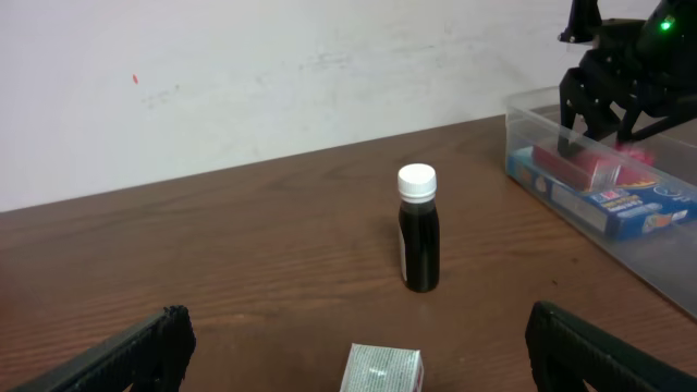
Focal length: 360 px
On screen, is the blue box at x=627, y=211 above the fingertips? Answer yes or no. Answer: Yes.
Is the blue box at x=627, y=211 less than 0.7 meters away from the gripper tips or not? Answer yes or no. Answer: Yes.
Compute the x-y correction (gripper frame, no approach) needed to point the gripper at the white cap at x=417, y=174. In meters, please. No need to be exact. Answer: Move 0.05 meters right and 0.03 meters down.
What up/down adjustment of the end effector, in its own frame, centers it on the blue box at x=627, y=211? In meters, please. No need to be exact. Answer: The gripper should go 0.07 meters down.
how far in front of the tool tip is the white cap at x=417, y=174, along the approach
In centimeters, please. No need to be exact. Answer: 18 centimeters from the fingertips.
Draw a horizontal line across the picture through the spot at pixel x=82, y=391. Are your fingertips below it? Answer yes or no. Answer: No.
